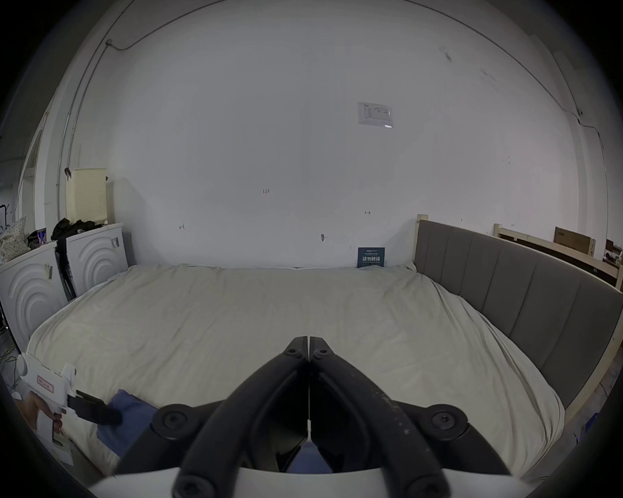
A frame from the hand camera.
What's the camera depth reading for the spot at pixel (333, 170)? Reply in plain English. Answer: Seen from the camera, the spot at pixel (333, 170) lies at a depth of 108.7 centimetres.
How far is the spot at pixel (432, 265) from the spot at pixel (272, 369)? Reply in plain English. Answer: Between the spot at pixel (432, 265) and the spot at pixel (272, 369), the distance is 101.5 centimetres.
Quick one: the spot at pixel (455, 118) nearer the lens than the spot at pixel (170, 381)? Yes or no? Answer: No.
How far is the spot at pixel (455, 118) from the spot at pixel (242, 245)? Reply in plain English. Answer: The distance separating the spot at pixel (455, 118) and the spot at pixel (242, 245) is roughly 177.5 centimetres.
Guess how far the spot at pixel (272, 369) is from the lens. Reply in plain English. Answer: In camera coordinates, the spot at pixel (272, 369) has a depth of 7.2 centimetres.
